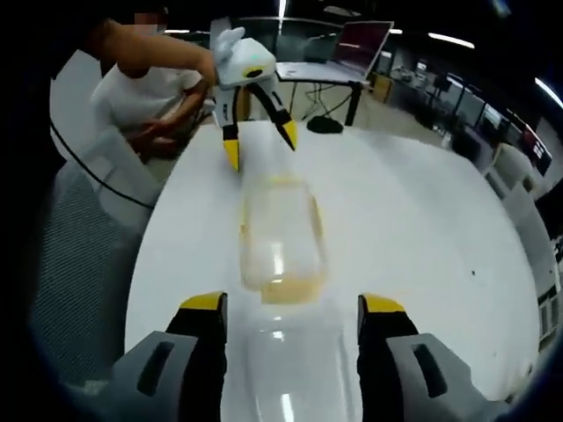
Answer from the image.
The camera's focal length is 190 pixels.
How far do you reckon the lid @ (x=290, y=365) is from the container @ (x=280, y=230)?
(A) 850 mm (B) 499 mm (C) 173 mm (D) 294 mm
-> C
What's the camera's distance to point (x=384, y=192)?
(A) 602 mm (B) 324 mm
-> B
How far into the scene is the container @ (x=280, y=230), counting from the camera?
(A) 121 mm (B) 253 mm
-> B
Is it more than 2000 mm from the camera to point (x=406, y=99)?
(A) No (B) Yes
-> B
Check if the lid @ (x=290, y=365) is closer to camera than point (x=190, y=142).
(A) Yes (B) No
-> A
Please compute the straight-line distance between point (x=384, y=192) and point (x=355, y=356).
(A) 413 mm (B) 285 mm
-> B
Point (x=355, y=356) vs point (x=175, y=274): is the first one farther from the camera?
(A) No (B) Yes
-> A
